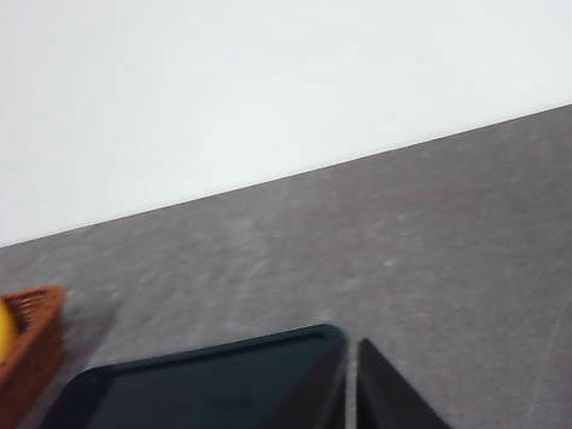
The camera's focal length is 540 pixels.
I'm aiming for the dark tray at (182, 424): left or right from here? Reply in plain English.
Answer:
To center on the dark tray at (182, 424), the arm must translate left.
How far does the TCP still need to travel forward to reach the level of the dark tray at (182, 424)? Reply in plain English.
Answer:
The dark tray at (182, 424) lies ahead of the gripper tips, along the gripper axis, by 23.6cm.
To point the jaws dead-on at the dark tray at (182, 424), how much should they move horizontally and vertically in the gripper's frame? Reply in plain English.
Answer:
The sideways and vertical offset from the gripper's axis to the dark tray at (182, 424) is 12.8cm left and 22.3cm down.
